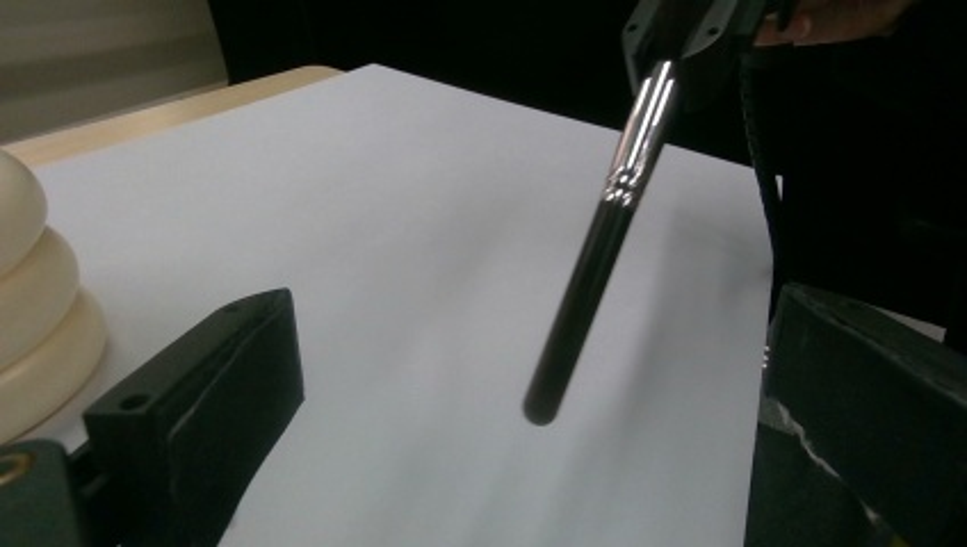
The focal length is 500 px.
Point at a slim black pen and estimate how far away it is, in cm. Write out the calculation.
Position in the image: (642, 137)
Opposite edges: (539, 422), (670, 62)
Size in pixels = √((670 − 539)² + (422 − 62)²) = 383 px
Real size ≈ 11.8 cm
Depth = focal length × real size / size in pixels = 500 × 11.8 / 383 = 15.4 cm
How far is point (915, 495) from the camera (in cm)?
6.1
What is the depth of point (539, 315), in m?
0.291
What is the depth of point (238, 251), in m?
0.306
